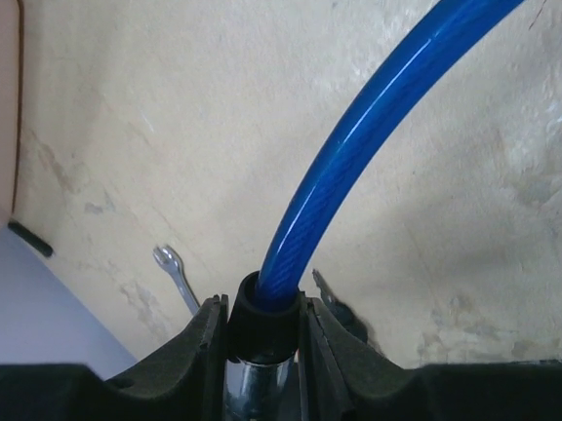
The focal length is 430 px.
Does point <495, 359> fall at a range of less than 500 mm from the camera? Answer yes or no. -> Yes.
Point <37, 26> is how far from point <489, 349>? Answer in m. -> Roughly 0.387 m.
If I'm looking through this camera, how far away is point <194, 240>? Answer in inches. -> Roughly 14.6 in.
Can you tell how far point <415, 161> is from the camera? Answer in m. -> Roughly 0.215 m.
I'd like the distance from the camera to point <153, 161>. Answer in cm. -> Roughly 33.5 cm.
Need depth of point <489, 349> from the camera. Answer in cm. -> Roughly 26.0 cm.
